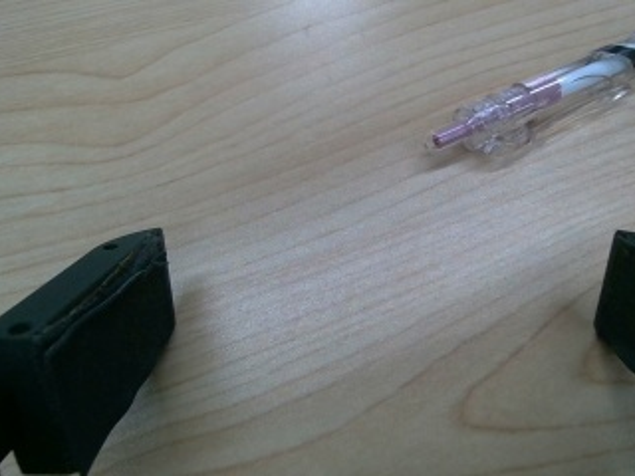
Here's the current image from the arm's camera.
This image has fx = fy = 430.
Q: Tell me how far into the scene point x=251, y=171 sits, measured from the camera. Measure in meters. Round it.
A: 0.11 m
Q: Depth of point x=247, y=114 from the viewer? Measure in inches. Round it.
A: 5 in
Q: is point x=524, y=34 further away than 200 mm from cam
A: no
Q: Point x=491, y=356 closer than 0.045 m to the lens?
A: no
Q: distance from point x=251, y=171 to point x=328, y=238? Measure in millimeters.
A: 28 mm
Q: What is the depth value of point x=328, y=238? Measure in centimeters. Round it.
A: 10 cm
